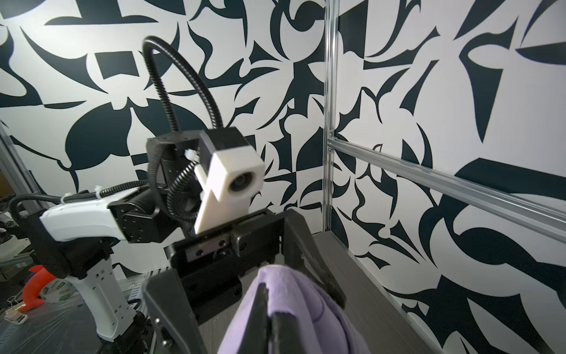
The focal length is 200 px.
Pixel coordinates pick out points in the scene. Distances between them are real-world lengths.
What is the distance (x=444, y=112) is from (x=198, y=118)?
2.205 ft

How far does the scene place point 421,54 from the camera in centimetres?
43.4

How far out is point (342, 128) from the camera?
74.3 centimetres

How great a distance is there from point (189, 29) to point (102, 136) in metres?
0.413

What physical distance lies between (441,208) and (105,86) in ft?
3.117

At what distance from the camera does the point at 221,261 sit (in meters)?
0.177

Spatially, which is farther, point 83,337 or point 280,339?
point 83,337

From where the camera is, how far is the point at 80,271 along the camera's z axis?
37.8cm

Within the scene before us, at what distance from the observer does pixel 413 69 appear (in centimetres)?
45.6

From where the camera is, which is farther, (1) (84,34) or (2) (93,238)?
(1) (84,34)

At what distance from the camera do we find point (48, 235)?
0.340 meters

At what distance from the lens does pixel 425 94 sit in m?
0.442

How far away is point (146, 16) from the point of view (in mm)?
555

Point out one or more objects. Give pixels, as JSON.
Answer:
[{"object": "lilac fabric", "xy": [309, 306]}]

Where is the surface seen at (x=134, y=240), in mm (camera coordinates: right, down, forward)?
(-177, 75, 257)

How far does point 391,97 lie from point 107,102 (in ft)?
2.688

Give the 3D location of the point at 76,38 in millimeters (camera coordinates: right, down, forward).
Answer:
(-522, -355, 532)

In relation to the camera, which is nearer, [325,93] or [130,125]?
[130,125]
